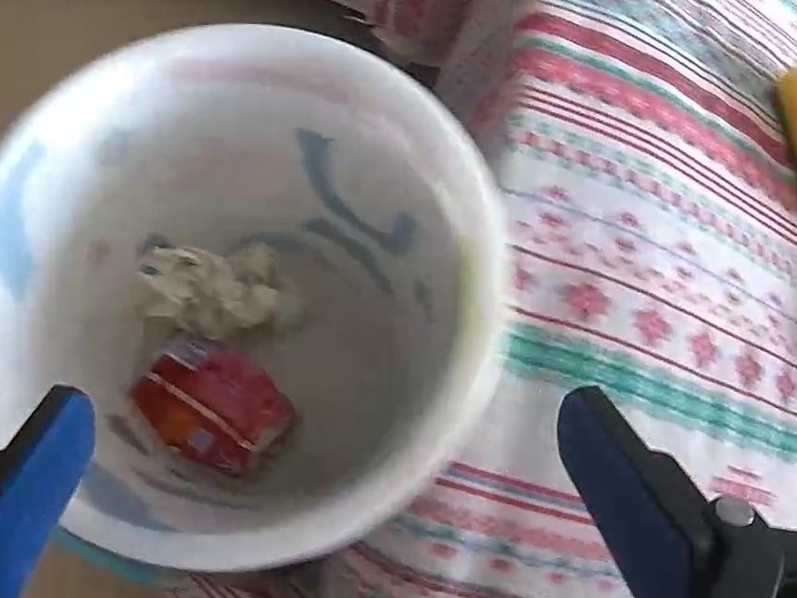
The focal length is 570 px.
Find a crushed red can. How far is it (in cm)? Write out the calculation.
Pixel: (201, 398)
Opposite edges: (152, 360), (266, 453)
Apparent size = sqrt((266 - 152)^2 + (453 - 360)^2) = 147 px
True size ≈ 7.6 cm
Distance from the camera = focal length * true size / apparent size = 570 * 7.6 / 147 = 29.5 cm
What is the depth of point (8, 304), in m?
0.187
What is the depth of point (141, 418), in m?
0.279
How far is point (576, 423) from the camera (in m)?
0.096
